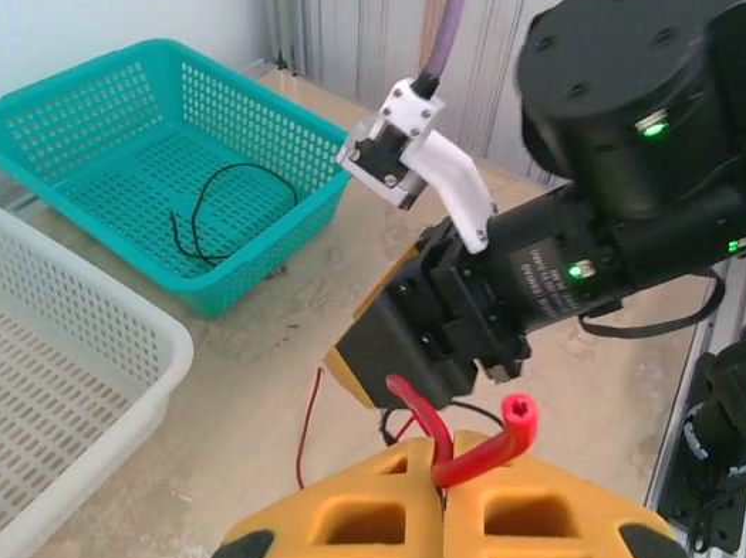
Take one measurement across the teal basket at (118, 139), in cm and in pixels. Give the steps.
Actual span ≈ 34.1 cm
Opposite edges: (61, 73), (303, 245)
Apparent span = √((303 - 61)² + (245 - 73)²) = 297 px
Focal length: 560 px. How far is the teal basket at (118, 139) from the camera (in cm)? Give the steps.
Distance = focal length · actual span / apparent span = 560 · 34.1 / 297 = 64.3 cm
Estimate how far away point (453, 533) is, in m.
0.062
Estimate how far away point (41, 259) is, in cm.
46.8
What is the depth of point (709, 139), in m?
0.173
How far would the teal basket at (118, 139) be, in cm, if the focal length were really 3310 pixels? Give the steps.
Distance = focal length · actual span / apparent span = 3310 · 34.1 / 297 = 380.0 cm
